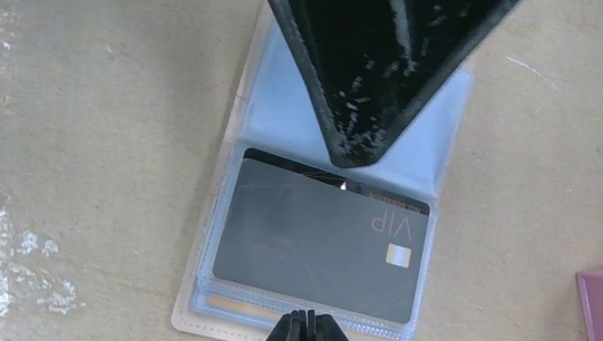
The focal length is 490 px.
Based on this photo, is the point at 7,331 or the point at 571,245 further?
the point at 571,245

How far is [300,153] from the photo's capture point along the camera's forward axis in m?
0.21

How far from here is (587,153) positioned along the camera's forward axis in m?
0.26

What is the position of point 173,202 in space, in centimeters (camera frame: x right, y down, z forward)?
(-5.4, 1.4, 20.6)

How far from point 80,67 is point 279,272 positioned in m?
0.12

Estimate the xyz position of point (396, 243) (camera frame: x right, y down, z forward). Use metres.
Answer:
(0.041, 0.032, 0.206)

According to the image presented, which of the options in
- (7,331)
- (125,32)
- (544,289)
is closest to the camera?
(7,331)

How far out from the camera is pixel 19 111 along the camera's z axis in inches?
7.73

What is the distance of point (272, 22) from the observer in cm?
22.3

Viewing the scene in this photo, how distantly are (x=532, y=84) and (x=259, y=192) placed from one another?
0.528ft

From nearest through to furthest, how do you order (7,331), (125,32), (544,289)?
(7,331) → (125,32) → (544,289)

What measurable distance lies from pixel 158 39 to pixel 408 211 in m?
0.13

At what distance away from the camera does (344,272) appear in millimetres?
197

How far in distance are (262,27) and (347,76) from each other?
4.76 inches

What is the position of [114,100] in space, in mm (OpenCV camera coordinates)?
(-78, -28, 205)

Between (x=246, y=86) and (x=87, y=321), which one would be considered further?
(x=246, y=86)

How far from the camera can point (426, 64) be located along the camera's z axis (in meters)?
0.11

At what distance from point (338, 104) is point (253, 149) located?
0.09 m

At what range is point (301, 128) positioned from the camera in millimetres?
209

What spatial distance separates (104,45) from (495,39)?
0.618 ft

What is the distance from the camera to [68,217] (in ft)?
0.64

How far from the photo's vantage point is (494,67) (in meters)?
0.25

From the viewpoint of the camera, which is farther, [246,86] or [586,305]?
[586,305]
